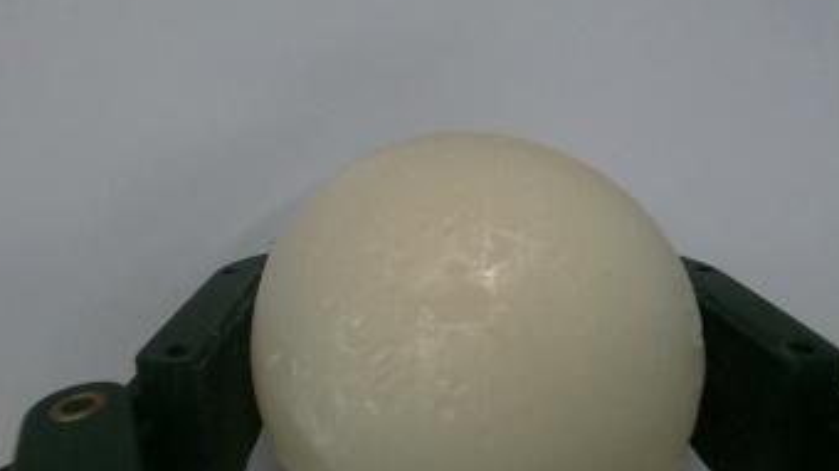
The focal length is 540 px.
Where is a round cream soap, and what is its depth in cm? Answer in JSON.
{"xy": [479, 334], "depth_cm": 6.6}
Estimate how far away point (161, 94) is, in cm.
13.8
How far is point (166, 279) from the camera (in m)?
0.116
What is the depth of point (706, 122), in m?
0.130
